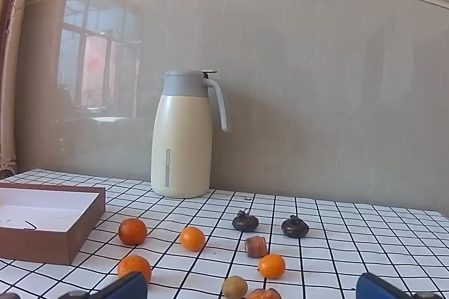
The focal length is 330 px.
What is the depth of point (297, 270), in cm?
42.2
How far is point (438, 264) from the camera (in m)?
0.450
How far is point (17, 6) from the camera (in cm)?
63.8
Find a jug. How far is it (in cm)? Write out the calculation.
Location: (182, 134)
Edges: (182, 198), (198, 70)
Span in pixels = sqrt((198 - 182)^2 + (198 - 70)^2) = 129 px
True span: about 27.2 cm
Depth = focal length * true span / span in pixels = 330 * 27.2 / 129 = 69.6 cm
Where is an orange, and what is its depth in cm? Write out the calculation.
Location: (271, 267)
Edges: (257, 266), (285, 266)
Span in pixels = 285 - 257 = 28 px
True span: about 3.4 cm
Depth = focal length * true span / span in pixels = 330 * 3.4 / 28 = 40.1 cm
